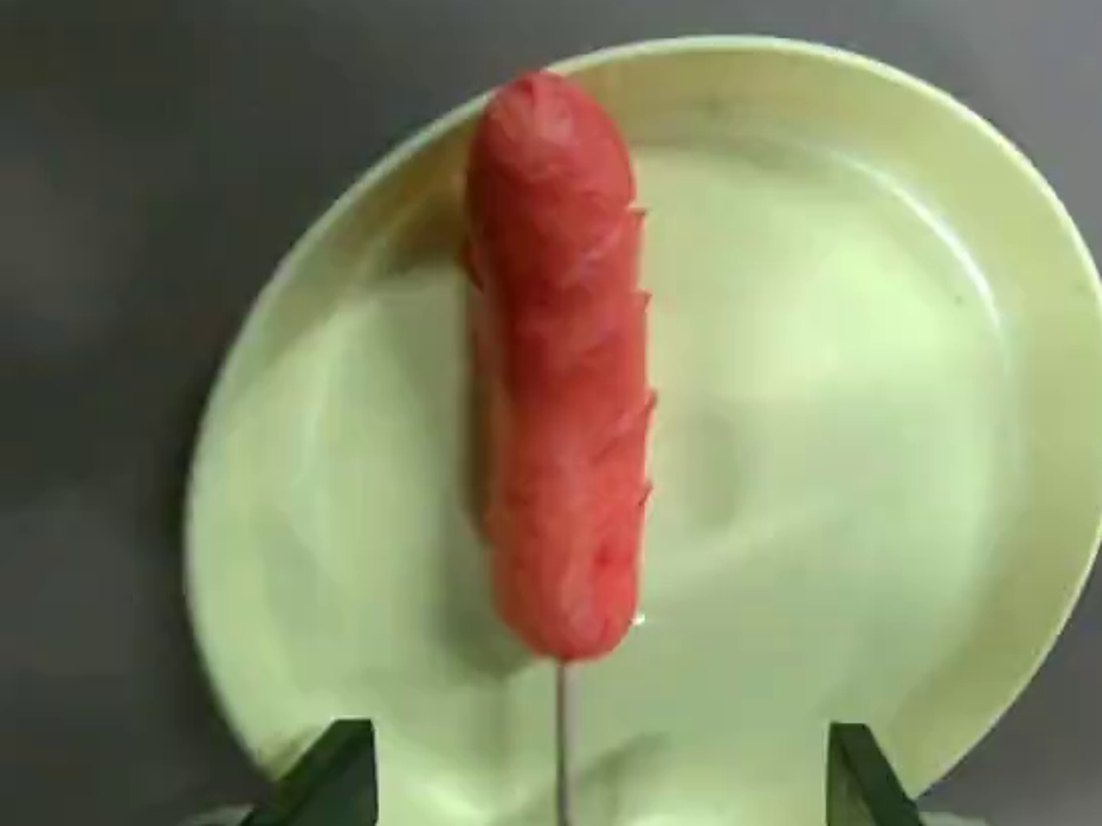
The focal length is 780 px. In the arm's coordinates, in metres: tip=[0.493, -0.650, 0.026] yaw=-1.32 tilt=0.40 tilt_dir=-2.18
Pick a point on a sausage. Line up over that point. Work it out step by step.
Sausage: pixel (559, 373)
Spot straight below the gripper: (587, 674)
Error right in the image ≈ -0.005 m
Error up in the image ≈ 0.074 m
Image right, in the arm's axes = (cos(yaw), sin(yaw)) = (cos(-1.32), sin(-1.32)) = (0.248, -0.969)
Image up, in the arm's axes = (-sin(yaw), cos(yaw)) = (0.969, 0.248)
Move = error right × image right + error up × image up = -0.005 × (0.248, -0.969) + 0.074 × (0.969, 0.248) = (0.070, 0.023) m
New position = tip + move = (0.493, -0.650) + (0.070, 0.023) = (0.563, -0.627) m
Distance to move = √(0.070² + 0.023²) = 0.074 m
Lined up before moving (within 0.02 m)? 0.074 ≥ 0.02, so no
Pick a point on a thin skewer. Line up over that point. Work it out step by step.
Thin skewer: pixel (567, 794)
Spot straight below the gripper: (587, 674)
Error right in the image ≈ -0.007 m
Error up in the image ≈ -0.028 m
Image right, in the arm's axes = (cos(yaw), sin(yaw)) = (cos(-1.32), sin(-1.32)) = (0.248, -0.969)
Image up, in the arm's axes = (-sin(yaw), cos(yaw)) = (0.969, 0.248)
Move = error right × image right + error up × image up = -0.007 × (0.248, -0.969) + (-0.028) × (0.969, 0.248) = (-0.029, 0.000) m
New position = tip + move = (0.493, -0.650) + (-0.029, 0.000) = (0.464, -0.650) m
Distance to move = √((-0.029)² + 0.000²) = 0.029 m
Lined up before moving (within 0.02 m)? 0.029 ≥ 0.02, so no
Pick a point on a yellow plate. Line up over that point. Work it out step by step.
Yellow plate: pixel (847, 494)
Spot straight below the gripper: (587, 674)
Error right in the image ≈ 0.061 m
Error up in the image ≈ 0.036 m
Image right, in the arm's axes = (cos(yaw), sin(yaw)) = (cos(-1.32), sin(-1.32)) = (0.248, -0.969)
Image up, in the arm's axes = (-sin(yaw), cos(yaw)) = (0.969, 0.248)
Move = error right × image right + error up × image up = 0.061 × (0.248, -0.969) + 0.036 × (0.969, 0.248) = (0.050, -0.050) m
New position = tip + move = (0.493, -0.650) + (0.050, -0.050) = (0.543, -0.700) m
Distance to move = √(0.050² + (-0.050)²) = 0.071 m
Lined up before moving (within 0.02 m)? 0.071 ≥ 0.02, so no
